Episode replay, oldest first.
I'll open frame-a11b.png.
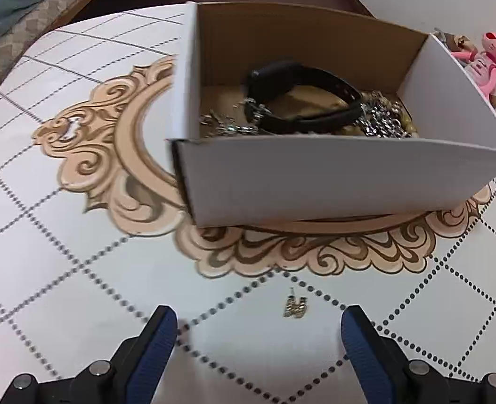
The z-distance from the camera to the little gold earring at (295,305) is 0.135 m.
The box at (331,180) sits 0.120 m from the camera.
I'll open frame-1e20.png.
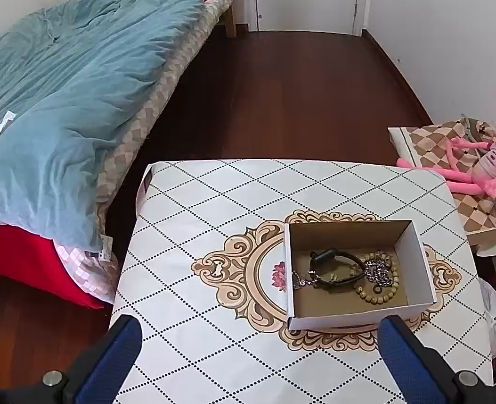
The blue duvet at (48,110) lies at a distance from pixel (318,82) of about 1.448 m.
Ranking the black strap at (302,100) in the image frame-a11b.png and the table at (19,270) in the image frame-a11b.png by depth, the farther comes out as the black strap.
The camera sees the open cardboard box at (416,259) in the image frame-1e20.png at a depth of 0.330 m.
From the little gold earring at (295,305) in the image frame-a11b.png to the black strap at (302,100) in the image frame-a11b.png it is 0.145 m.
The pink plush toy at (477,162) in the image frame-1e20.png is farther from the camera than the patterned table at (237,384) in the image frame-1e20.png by 0.447 m.
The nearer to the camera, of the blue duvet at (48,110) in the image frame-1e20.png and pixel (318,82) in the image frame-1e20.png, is the blue duvet at (48,110) in the image frame-1e20.png.
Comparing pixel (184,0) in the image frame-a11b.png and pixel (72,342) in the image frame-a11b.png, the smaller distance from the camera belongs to pixel (72,342) in the image frame-a11b.png.
